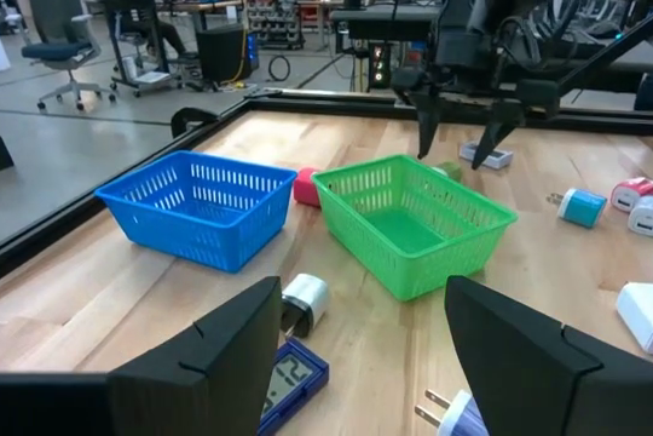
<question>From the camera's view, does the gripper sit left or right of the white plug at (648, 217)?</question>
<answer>left</answer>
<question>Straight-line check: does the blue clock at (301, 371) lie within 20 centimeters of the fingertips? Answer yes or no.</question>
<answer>yes</answer>
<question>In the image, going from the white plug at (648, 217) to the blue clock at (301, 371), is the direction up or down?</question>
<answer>down</answer>
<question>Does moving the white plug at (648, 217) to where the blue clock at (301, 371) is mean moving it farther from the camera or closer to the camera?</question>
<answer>closer</answer>
